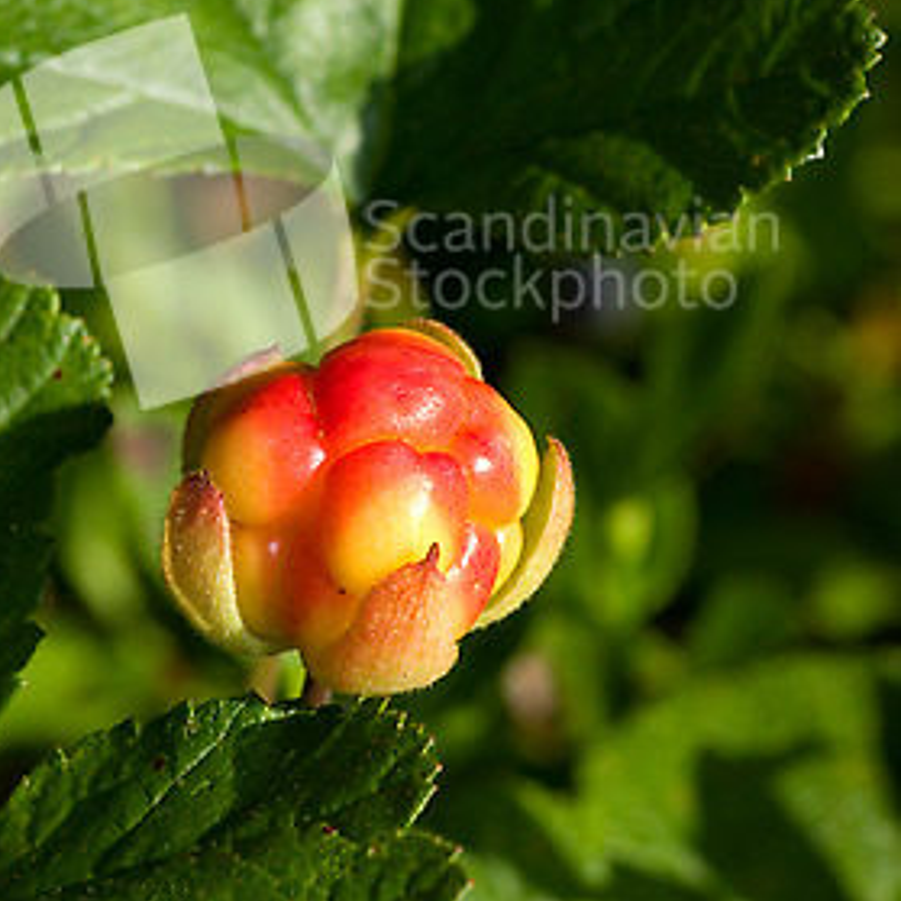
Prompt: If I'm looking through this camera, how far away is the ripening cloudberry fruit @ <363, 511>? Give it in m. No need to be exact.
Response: 0.12 m

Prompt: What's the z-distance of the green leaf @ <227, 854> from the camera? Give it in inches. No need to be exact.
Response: 5 in

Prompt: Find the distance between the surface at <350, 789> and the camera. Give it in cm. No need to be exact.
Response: 13 cm

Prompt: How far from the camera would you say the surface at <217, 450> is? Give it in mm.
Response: 127 mm

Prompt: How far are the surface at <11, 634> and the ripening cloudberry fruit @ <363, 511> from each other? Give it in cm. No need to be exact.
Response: 3 cm

